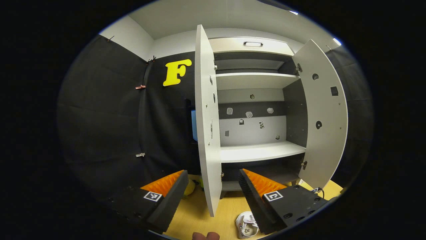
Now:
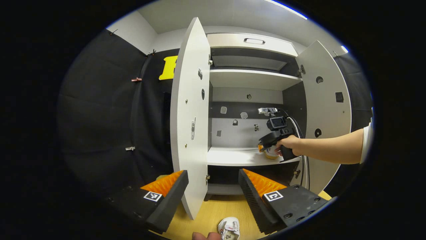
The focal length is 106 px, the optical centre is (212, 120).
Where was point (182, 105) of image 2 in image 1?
[204, 110]
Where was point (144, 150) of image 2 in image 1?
[154, 155]
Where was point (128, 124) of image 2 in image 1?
[136, 131]
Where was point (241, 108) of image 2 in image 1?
[246, 108]
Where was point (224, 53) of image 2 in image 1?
[225, 58]
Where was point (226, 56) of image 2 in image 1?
[227, 60]
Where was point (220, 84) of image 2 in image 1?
[225, 87]
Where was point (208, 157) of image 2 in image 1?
[221, 155]
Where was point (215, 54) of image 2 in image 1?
[218, 58]
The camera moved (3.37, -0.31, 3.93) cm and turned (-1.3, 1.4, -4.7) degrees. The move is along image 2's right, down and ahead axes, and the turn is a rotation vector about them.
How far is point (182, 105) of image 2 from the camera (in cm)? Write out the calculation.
In image 1: (204, 110)
Lens distortion: small
Corrected for the turn = (204, 110) rotated by (1.3, -1.4, 4.7) degrees = (202, 107)
Parallax in x = 202 - 182 = 20 px
Pixels from centre = 202 - 212 = -10 px
Depth = (focal length · move right - pixels from centre · move ahead) / parallax = (106 · 3.37 - (-10) · 3.93) / 20 = (357.22 - (-39.3)) / 20 = 396.52 / 20 = 19.8 cm
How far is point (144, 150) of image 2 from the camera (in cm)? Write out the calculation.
In image 1: (154, 155)
Lens distortion: too large to triangulate
Depth by eye ≈ 81.9 cm
